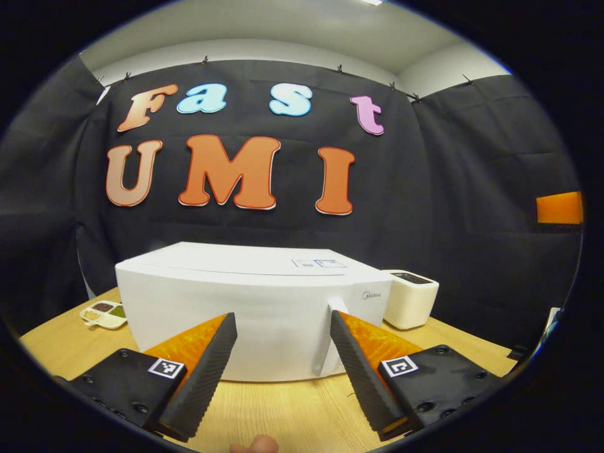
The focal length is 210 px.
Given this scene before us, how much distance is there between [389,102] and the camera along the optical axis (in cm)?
85.1

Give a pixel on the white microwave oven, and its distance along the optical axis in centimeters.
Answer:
(248, 302), 22.1 centimeters

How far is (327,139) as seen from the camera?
2.492ft

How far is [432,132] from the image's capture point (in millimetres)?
742

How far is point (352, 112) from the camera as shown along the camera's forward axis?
79.4cm

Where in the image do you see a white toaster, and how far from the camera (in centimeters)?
(410, 298), 46.4 centimeters

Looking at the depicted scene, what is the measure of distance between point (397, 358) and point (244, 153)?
0.771 metres

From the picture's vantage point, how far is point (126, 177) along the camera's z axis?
568 mm

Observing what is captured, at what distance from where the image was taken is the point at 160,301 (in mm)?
197

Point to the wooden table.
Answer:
[292, 412]

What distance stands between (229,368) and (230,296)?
0.501 feet

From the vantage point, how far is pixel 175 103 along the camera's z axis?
0.608 m

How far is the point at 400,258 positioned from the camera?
2.821 feet

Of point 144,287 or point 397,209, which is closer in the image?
point 144,287

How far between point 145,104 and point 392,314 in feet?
4.534

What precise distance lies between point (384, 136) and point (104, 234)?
1.422m

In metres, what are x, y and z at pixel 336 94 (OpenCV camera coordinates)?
(0.192, -0.729, 0.780)

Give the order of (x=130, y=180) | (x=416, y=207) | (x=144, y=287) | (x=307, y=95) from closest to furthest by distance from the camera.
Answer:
(x=144, y=287) < (x=130, y=180) < (x=307, y=95) < (x=416, y=207)

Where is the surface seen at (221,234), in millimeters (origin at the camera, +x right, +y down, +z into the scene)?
(-289, 32, 685)

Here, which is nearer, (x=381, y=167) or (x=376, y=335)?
(x=376, y=335)
